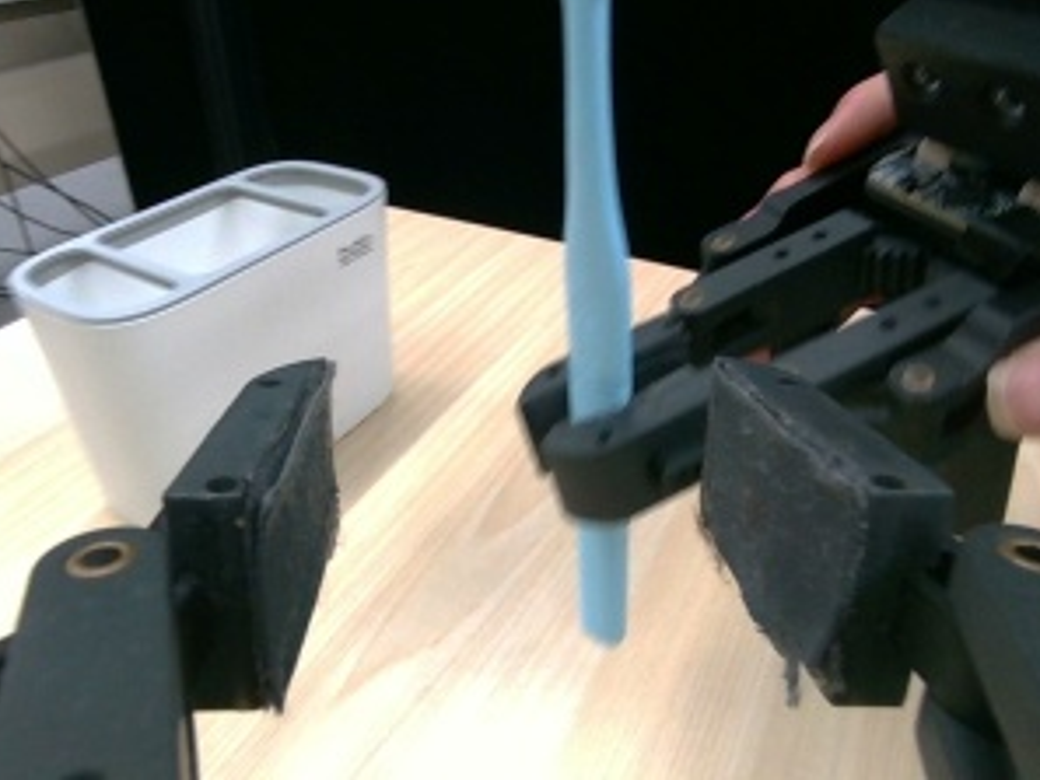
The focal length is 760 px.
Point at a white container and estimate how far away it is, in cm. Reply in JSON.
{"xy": [229, 285], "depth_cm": 26.7}
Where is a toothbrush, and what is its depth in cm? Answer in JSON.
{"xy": [607, 299], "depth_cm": 13.4}
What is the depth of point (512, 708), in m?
0.248
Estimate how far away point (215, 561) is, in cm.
6.9
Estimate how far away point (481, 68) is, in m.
1.022
